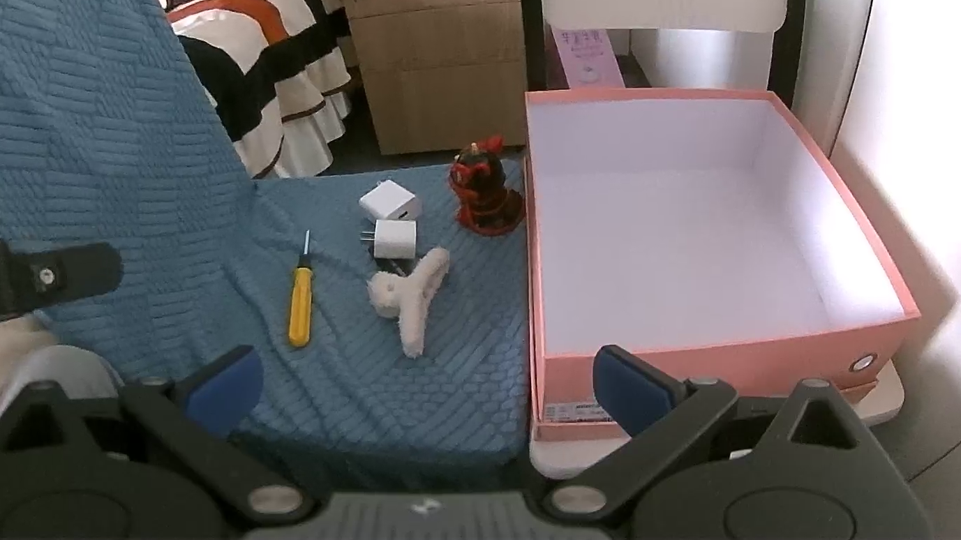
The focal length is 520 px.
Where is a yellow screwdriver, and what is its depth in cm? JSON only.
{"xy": [301, 282], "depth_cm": 52.3}
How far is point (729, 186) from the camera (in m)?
0.535
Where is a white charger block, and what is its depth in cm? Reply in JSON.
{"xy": [386, 203], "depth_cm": 56.6}
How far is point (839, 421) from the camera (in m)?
0.063
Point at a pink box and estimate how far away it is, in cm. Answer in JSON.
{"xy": [697, 238], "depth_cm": 49.2}
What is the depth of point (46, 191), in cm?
36.6
